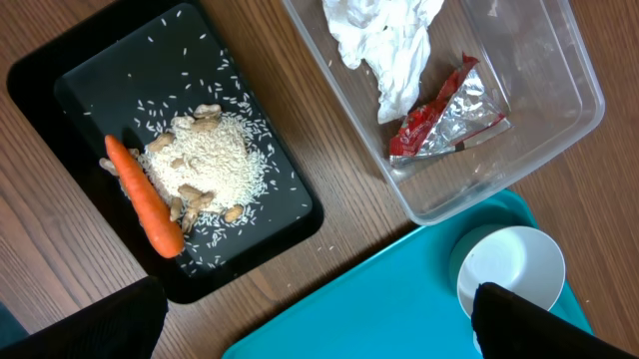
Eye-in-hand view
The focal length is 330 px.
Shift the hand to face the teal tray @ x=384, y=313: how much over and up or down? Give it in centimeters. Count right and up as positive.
[+7.7, -24.4]
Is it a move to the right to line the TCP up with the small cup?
yes
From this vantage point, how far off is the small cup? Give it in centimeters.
38.0
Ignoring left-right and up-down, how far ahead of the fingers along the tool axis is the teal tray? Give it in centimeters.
20.9
